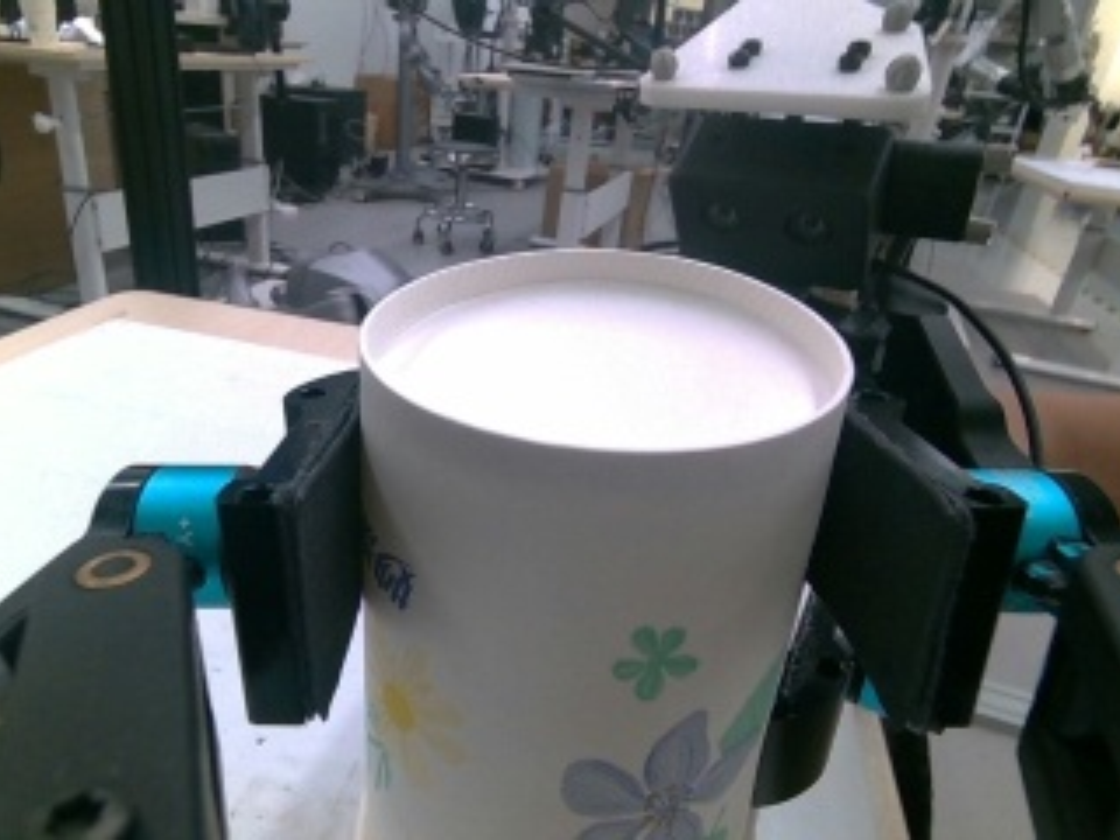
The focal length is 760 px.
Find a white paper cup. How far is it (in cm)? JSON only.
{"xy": [603, 390], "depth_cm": 8.5}
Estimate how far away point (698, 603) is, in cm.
7.8
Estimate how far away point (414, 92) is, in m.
4.56
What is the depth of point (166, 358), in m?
0.52
